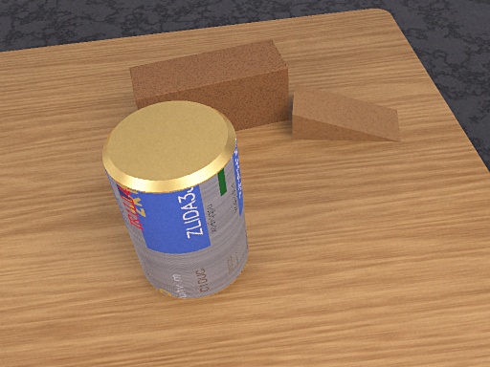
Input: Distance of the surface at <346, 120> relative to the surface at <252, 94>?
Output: roughly 82 millimeters
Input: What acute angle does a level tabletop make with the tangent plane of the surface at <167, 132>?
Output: roughly 0 deg
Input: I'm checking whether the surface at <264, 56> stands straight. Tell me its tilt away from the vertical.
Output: roughly 90 deg
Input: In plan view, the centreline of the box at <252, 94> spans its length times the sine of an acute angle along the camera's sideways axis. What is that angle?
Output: roughly 80 deg
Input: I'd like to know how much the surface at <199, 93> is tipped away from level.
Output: roughly 90 deg
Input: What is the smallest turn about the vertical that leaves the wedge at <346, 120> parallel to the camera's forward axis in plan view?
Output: roughly 79 deg
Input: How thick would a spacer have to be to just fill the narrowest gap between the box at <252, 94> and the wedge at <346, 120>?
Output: roughly 4 millimeters
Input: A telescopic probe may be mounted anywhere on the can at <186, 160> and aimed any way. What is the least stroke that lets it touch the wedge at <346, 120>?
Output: roughly 103 millimeters
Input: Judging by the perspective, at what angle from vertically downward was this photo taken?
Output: roughly 44 deg
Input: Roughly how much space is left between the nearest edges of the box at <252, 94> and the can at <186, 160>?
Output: roughly 84 millimeters
